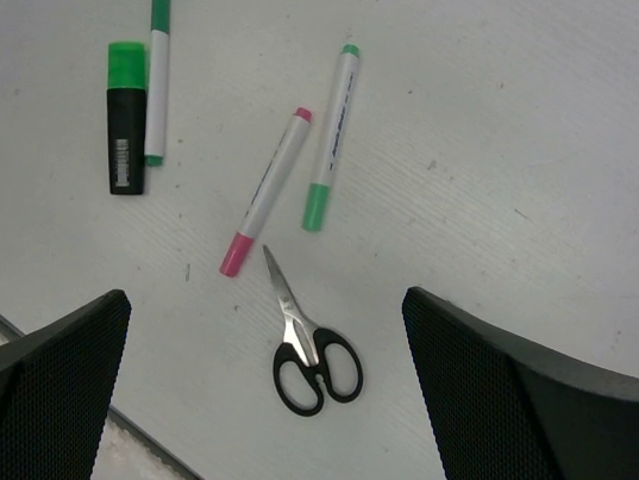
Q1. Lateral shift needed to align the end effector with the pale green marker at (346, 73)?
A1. Right 0.051 m

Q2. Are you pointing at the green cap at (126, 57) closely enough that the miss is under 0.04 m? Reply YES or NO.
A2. NO

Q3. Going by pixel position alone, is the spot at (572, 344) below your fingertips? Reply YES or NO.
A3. YES

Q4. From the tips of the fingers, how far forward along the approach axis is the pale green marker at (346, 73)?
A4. Approximately 0.192 m

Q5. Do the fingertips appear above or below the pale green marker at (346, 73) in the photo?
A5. Below

